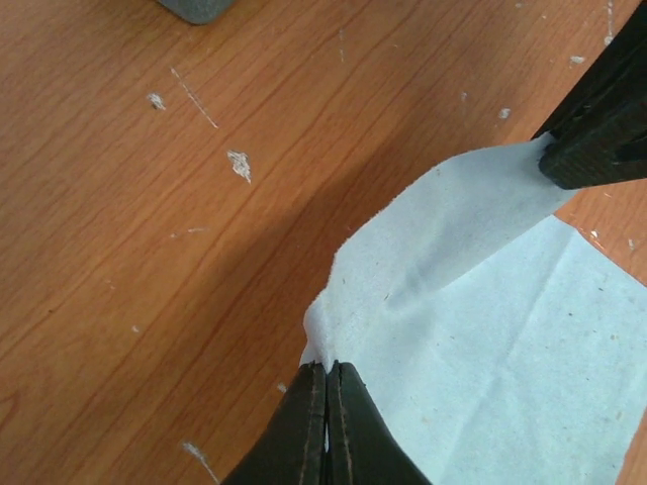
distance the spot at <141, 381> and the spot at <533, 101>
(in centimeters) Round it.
Approx. 18 centimeters.
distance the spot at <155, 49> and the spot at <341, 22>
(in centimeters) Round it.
Approx. 7 centimeters.
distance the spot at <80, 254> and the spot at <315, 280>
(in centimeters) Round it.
Approx. 8 centimeters.
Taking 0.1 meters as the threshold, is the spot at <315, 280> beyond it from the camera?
Yes.
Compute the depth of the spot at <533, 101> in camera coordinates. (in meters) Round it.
Approx. 0.17 meters.
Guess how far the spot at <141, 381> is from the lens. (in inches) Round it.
Approx. 5 inches.
